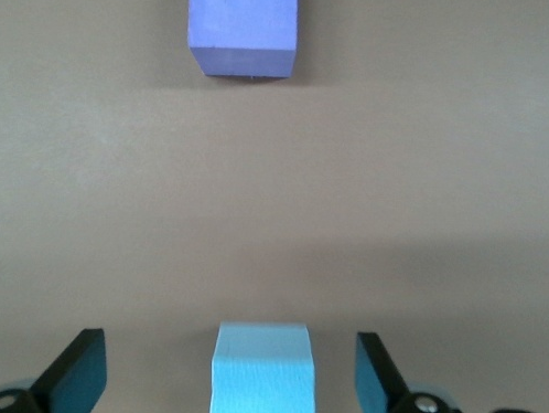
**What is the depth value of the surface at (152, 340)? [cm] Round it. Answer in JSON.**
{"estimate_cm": 30}

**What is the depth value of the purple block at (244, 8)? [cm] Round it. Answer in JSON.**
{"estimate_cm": 23}

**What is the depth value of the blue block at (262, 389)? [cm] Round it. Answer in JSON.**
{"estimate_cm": 22}

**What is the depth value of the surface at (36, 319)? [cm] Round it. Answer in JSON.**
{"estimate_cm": 29}

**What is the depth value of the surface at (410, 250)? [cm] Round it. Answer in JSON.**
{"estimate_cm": 30}

